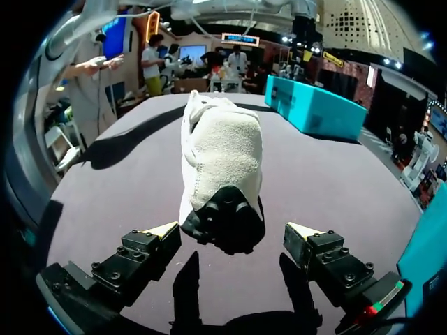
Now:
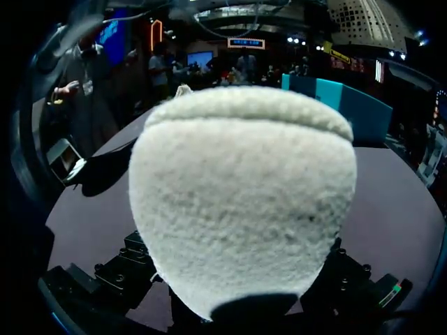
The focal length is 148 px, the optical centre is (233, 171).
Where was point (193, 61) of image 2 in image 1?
[186, 54]
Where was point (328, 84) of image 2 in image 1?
[303, 87]
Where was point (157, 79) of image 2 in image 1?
[149, 71]
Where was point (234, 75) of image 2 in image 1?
[225, 70]
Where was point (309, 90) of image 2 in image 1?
[288, 91]
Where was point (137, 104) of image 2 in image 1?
[128, 94]
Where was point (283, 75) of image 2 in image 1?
[269, 76]
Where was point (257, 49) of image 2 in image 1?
[250, 46]
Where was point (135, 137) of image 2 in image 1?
[135, 125]
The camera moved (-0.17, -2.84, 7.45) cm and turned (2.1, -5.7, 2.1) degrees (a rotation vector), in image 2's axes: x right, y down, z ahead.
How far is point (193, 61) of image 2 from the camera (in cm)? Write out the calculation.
In image 1: (186, 54)
Lens distortion: too large to triangulate
Estimated depth ≈ 358.8 cm
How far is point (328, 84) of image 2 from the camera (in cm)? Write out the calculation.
In image 1: (303, 87)
Lens distortion: too large to triangulate
Estimated depth ≈ 25.3 cm
